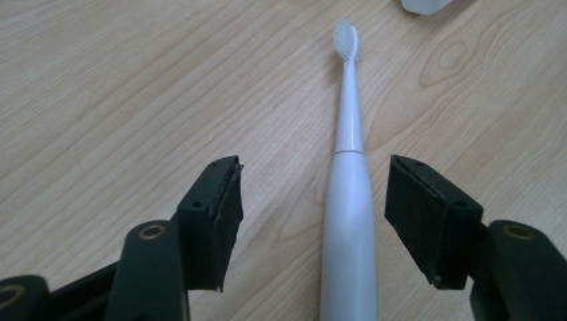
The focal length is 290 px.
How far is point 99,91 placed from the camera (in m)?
0.176

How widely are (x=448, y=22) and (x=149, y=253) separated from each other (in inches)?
8.79

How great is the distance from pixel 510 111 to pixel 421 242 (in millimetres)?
147

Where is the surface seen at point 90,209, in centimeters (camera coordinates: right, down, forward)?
(-10.6, 2.6, 15.7)

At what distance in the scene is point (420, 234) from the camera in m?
0.082

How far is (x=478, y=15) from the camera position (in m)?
0.196

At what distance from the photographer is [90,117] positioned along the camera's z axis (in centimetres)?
17.1

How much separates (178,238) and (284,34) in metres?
0.159

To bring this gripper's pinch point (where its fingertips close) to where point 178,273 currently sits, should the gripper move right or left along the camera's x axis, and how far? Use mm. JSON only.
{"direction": "left", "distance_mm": 30}

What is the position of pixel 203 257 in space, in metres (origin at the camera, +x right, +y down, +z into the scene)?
(-0.020, 0.024, 0.073)

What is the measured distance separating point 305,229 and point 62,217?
132 millimetres

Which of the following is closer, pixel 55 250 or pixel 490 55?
pixel 55 250

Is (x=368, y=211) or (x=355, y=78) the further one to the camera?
(x=355, y=78)

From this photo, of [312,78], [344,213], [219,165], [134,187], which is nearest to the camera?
[219,165]

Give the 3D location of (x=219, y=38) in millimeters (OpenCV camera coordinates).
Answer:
(-41, -79, 187)

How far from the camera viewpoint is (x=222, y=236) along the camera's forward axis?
0.080 m

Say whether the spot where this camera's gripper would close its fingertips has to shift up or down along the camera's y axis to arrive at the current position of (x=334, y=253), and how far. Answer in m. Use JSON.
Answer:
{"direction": "down", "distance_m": 0.036}

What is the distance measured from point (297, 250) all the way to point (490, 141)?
13.0 cm

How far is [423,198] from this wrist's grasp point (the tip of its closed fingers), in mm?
44

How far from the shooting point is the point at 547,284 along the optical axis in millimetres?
53

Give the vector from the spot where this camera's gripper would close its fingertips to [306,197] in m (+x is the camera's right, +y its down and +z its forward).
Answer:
(0.003, 0.013, 0.047)

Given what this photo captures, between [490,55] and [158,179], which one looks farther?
[490,55]

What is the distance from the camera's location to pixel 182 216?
0.071 m

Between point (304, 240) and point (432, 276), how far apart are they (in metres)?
0.083

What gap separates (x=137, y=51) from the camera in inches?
7.24

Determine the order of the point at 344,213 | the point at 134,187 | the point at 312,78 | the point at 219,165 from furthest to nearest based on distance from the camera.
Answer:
the point at 312,78 > the point at 134,187 > the point at 344,213 > the point at 219,165

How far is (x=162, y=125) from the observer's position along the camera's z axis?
171 millimetres
